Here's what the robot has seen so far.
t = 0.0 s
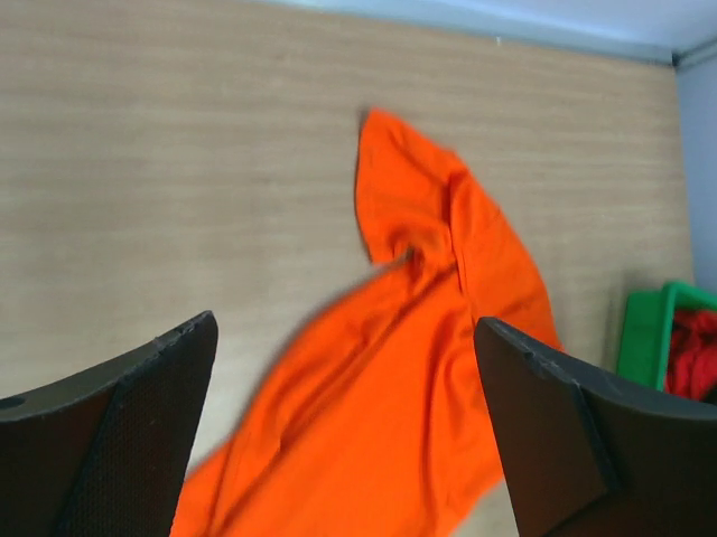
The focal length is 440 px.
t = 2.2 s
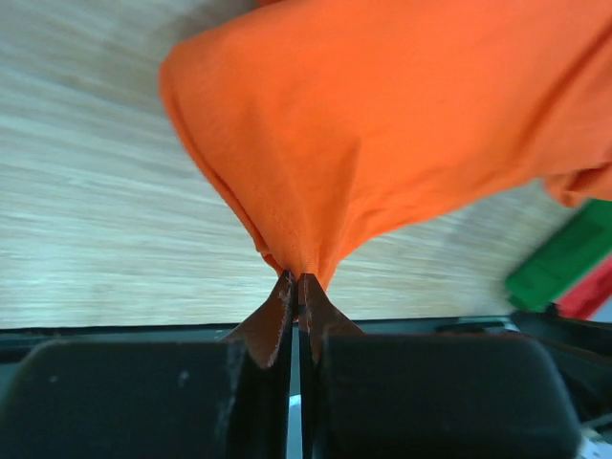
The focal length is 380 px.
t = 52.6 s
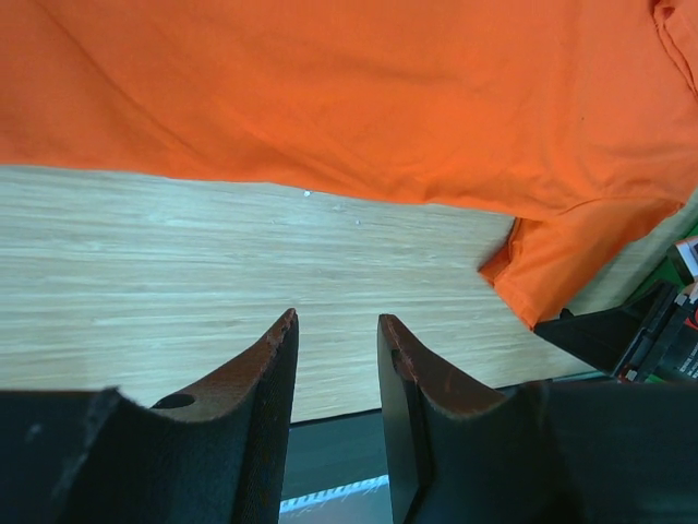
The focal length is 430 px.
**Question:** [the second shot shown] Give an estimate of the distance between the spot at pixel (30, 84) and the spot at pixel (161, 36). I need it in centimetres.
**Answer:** As the crow flies, the spot at pixel (30, 84) to the spot at pixel (161, 36) is 5.3 cm.

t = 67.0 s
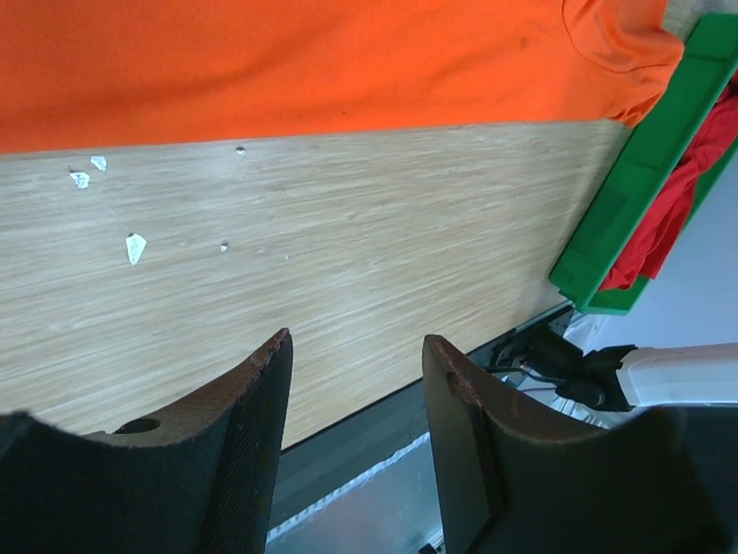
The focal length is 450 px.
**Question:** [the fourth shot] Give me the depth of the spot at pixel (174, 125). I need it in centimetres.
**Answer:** The distance between the lens and the spot at pixel (174, 125) is 20.0 cm.

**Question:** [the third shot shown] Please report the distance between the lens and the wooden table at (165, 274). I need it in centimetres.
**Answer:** Judging by eye, the wooden table at (165, 274) is 25.3 cm from the camera.

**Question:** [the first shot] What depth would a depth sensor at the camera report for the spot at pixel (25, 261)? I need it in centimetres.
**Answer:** The depth of the spot at pixel (25, 261) is 31.3 cm.

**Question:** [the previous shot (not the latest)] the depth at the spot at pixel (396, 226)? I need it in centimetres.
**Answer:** The spot at pixel (396, 226) is at a depth of 31.0 cm.

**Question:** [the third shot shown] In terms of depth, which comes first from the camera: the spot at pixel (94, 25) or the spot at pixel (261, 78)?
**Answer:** Looking at the spot at pixel (94, 25) and the spot at pixel (261, 78), what sits nearer the lens is the spot at pixel (94, 25).

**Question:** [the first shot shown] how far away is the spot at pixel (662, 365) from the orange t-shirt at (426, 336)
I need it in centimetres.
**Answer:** As the crow flies, the orange t-shirt at (426, 336) to the spot at pixel (662, 365) is 29.8 cm.

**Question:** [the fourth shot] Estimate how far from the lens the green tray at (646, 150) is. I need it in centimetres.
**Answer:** Measured from the camera, the green tray at (646, 150) is 52.0 cm away.

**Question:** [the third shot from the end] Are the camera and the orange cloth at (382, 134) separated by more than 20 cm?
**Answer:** Yes

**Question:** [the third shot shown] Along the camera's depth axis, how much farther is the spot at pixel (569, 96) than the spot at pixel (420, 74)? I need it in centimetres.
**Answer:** With the spot at pixel (420, 74) set to zero depth, the spot at pixel (569, 96) sits at 5.6 cm.

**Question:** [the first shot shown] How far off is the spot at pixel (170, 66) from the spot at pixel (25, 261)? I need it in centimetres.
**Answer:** As the crow flies, the spot at pixel (25, 261) to the spot at pixel (170, 66) is 18.9 cm.

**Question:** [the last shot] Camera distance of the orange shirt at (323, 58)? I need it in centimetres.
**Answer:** The range from the camera to the orange shirt at (323, 58) is 22.9 cm.

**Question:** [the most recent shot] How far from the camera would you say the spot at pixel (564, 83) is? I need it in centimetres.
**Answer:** The spot at pixel (564, 83) is at a depth of 37.2 cm.

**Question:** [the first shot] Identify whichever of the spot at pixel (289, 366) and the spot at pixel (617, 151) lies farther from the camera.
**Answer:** For the spot at pixel (289, 366) versus the spot at pixel (617, 151), the deeper object is the spot at pixel (617, 151).

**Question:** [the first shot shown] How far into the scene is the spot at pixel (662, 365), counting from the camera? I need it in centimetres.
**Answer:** The estimated depth of the spot at pixel (662, 365) from the camera is 50.5 cm.

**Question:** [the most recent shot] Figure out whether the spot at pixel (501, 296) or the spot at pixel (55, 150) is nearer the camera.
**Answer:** Of the spot at pixel (55, 150) and the spot at pixel (501, 296), the lower depth value goes to the spot at pixel (55, 150).

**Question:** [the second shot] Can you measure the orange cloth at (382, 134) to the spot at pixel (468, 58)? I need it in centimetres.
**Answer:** Taking depth into account, the orange cloth at (382, 134) and the spot at pixel (468, 58) are 7.0 cm apart.

